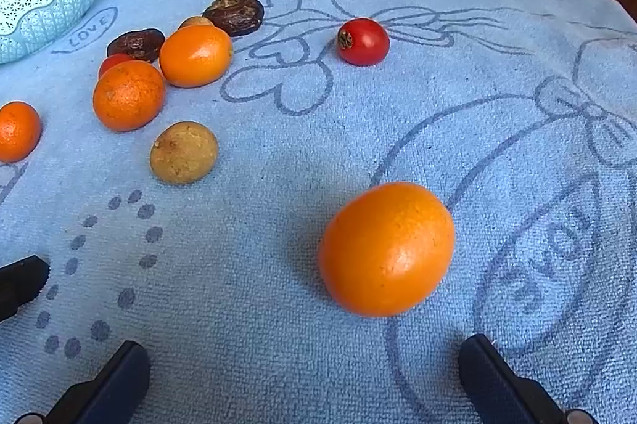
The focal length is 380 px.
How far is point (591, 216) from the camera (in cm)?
12.6
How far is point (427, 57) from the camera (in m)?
0.197
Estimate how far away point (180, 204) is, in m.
0.150
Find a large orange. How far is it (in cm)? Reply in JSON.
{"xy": [386, 248], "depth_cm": 9.7}
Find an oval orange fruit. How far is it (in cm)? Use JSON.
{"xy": [195, 57], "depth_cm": 18.0}
